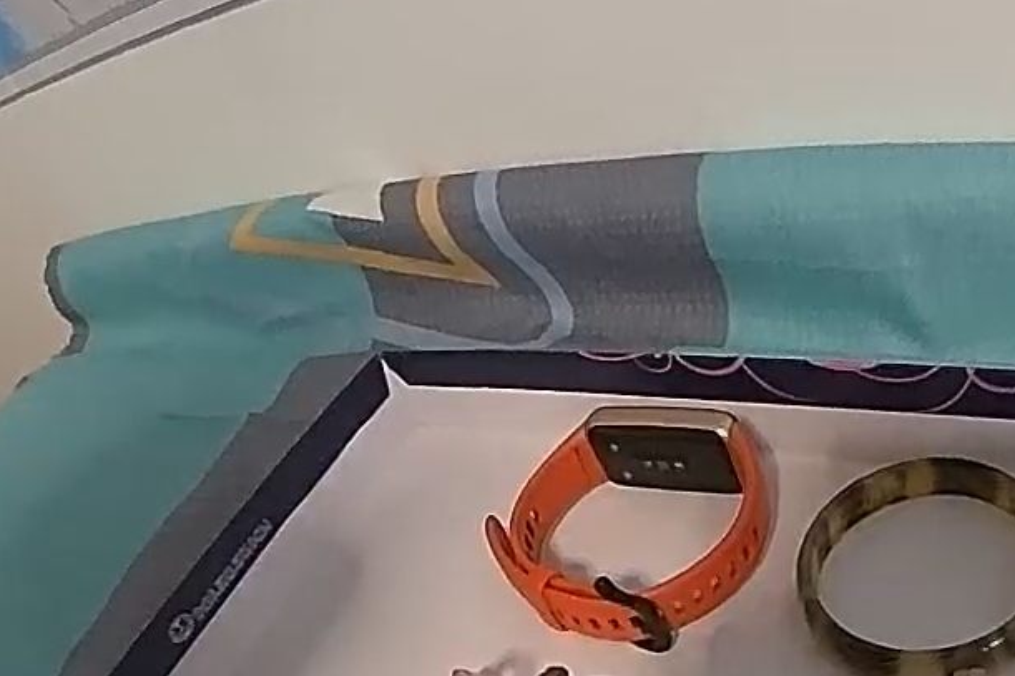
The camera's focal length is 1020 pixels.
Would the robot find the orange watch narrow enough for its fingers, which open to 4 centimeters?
no

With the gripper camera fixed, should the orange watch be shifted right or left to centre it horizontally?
left

